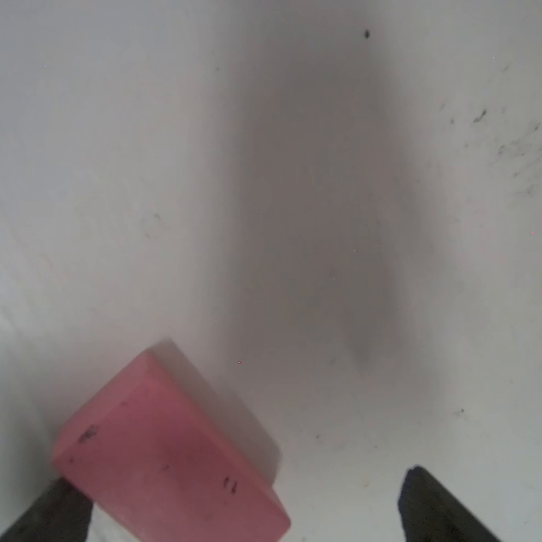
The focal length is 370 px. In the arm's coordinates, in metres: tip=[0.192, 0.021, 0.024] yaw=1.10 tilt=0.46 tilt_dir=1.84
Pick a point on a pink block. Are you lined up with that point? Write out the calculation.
Pink block: pixel (142, 451)
Spot straight below the gripper: (243, 484)
Gap right in the image ≈ -0.024 m
Gap up in the image ≈ 0.015 m
Image right, in the arm's axes = (cos(yaw), sin(yaw)) = (cos(1.10), sin(1.10)) = (0.454, 0.891)
Image up, in the arm's axes = (-sin(yaw), cos(yaw)) = (-0.891, 0.454)
Move = gap right × image right + gap up × image up = -0.024 × (0.454, 0.891) + 0.015 × (-0.891, 0.454) = (-0.024, -0.015) m
Target = tip + move = (0.192, 0.021) + (-0.024, -0.015) = (0.168, 0.006) m
Distance to move = √((-0.024)² + (-0.015)²) = 0.028 m
Lined up (within 0.02 m)? 0.028 ≥ 0.02, so no
